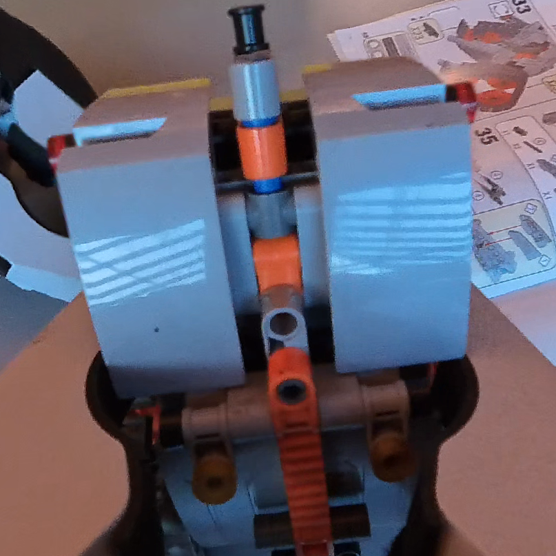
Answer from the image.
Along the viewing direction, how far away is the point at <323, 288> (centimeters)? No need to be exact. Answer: 10
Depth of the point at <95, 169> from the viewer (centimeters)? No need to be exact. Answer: 9
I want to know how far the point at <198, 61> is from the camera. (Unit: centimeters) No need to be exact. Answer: 33
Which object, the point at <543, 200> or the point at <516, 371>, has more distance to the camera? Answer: point at <543, 200>
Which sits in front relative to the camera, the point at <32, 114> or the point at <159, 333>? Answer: point at <159, 333>
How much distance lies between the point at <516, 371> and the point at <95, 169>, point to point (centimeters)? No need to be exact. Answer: 8
